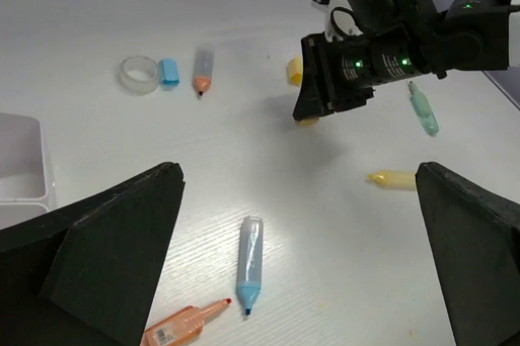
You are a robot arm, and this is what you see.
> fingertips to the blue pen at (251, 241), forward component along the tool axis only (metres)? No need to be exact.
0.09
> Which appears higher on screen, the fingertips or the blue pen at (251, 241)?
The fingertips
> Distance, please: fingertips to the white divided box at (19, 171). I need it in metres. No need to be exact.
0.38
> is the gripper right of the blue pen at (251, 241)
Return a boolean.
True
